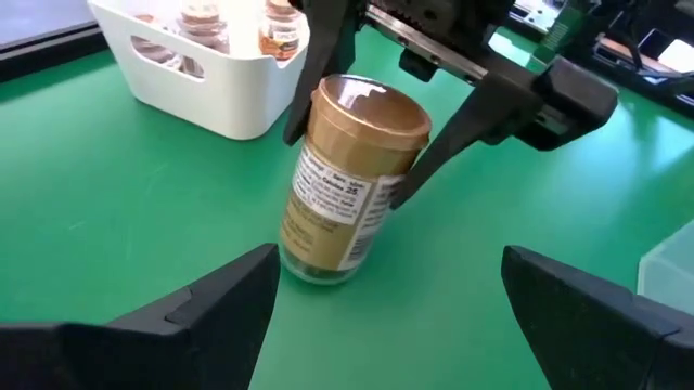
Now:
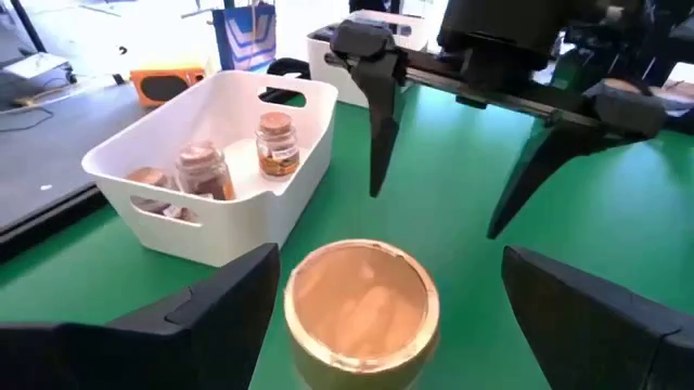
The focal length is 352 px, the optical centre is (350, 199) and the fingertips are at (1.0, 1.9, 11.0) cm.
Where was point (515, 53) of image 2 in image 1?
out of view
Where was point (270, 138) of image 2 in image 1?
[274, 15]
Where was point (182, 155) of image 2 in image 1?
[185, 11]
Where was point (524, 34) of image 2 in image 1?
out of view
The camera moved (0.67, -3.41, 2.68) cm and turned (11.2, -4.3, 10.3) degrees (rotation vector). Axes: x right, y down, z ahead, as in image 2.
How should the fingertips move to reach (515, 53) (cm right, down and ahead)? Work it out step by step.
In image 1: out of view, so can't triangulate
Depth ≈ 18.6 cm
Right of the camera = (x − centre x) × depth / focal length = (515 − 350) × 18.6 / 352 = 8.7 cm
Down from the camera = (y − centre y) × depth / focal length = (53 − 199) × 18.6 / 352 = -7.7 cm
Offset = (right, down, depth) − fingertips = (8.7, -7.7, 18.6) − (1.0, 1.9, 11.0) = (7.7, -9.6, 7.6) cm
Between the fingers? no
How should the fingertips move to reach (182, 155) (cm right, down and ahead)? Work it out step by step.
In image 1: (185, 11)
Lens distortion: small
With the camera's turn undone = (185, 11) rotated by (-11.2, 4.3, -10.3) degrees = (205, 122)
Disparity in y = 122 − 155 = -33 px
Pixels from centre = 122 − 199 = -77 px
Depth = (focal length × move down − pixels from centre × move ahead) / disparity = (352 × (-3.41) − (-77) × 2.68) / (-33) = (-1200.32 − (-206.36)) / (-33) = -993.96 / (-33) = 30.1 cm
Right of the camera = (x − centre x) × depth / focal length = (182 − 350) × 30.1 / 352 = -14.4 cm
Down from the camera = (y − centre y) × depth / focal length = (155 − 199) × 30.1 / 352 = -3.8 cm
Offset = (right, down, depth) − fingertips = (-14.4, -3.8, 30.1) − (1.0, 1.9, 11.0) = (-15.4, -5.7, 19.1) cm
Between the fingers? no
